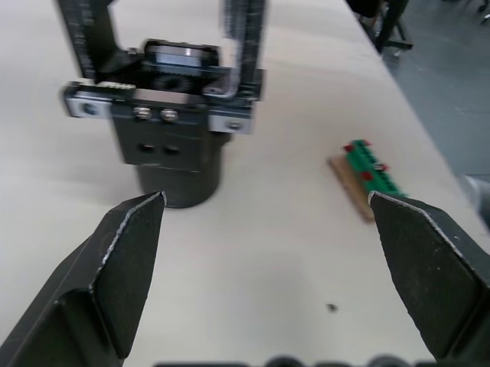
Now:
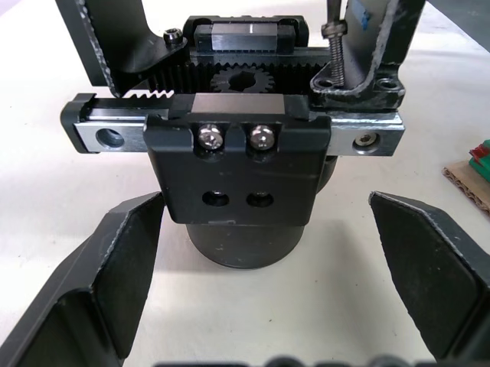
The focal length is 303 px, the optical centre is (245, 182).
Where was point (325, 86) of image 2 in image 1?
[211, 91]
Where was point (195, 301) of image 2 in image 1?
hidden
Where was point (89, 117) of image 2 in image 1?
[78, 95]
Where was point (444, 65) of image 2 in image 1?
[359, 86]
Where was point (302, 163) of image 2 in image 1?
[190, 130]
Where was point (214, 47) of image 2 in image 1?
[159, 61]
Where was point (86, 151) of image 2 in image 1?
[75, 115]
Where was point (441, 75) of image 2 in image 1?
[354, 93]
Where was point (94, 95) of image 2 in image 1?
[81, 82]
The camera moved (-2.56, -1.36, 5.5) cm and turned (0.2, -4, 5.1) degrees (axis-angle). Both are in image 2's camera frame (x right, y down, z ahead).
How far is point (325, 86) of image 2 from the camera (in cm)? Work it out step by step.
Match in image 1: (211, 91)
Lens distortion: small
With the camera's turn undone = (211, 91) rotated by (-0.2, 4, -5.1) degrees = (224, 95)
Shift in x = 224 - 325 = -101 px
Pixels from centre = 224 - 245 = -21 px
Depth = (focal length * move right - pixels from centre * move ahead) / shift = (303 * (-2.56) - (-21) * 5.5) / (-101) = (-775.68 - (-115.5)) / (-101) = -660.18 / (-101) = 6.5 cm
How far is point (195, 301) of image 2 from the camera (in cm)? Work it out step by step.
Match in image 1: hidden, so can't triangulate
Estimated depth: about 10.1 cm
